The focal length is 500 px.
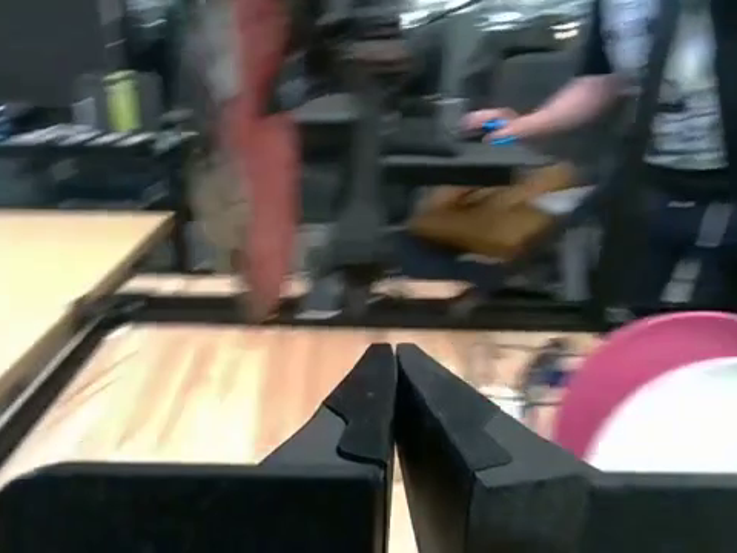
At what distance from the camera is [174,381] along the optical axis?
609 millimetres

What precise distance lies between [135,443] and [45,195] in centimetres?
203.1

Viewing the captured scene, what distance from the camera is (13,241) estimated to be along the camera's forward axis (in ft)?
3.486

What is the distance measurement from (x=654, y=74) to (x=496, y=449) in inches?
28.16

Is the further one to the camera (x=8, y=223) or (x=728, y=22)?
(x=8, y=223)

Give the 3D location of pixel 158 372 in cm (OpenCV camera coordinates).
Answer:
(-27.3, 12.5, 62.6)

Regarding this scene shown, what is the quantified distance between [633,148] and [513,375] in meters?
0.336

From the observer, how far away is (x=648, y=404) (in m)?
0.330

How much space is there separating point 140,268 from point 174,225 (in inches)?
10.53

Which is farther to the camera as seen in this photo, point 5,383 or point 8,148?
point 8,148

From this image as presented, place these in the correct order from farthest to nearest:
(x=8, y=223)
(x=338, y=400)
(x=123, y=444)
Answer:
(x=8, y=223) → (x=123, y=444) → (x=338, y=400)

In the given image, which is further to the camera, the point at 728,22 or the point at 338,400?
the point at 728,22

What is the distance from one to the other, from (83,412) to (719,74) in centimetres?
107.5

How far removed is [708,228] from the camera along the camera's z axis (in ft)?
3.045

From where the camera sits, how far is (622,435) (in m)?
0.327

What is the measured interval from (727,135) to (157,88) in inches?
78.99

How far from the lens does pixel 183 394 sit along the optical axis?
1.926 feet

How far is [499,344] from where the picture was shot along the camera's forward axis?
28.64 inches

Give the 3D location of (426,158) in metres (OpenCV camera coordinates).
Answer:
(0.115, -0.239, 1.025)

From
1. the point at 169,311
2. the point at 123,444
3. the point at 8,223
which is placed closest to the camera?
the point at 123,444

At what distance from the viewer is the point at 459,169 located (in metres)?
1.036

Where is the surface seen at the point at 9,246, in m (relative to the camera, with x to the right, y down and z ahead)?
(-0.788, -0.066, 1.030)

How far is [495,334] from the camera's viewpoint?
75.6cm
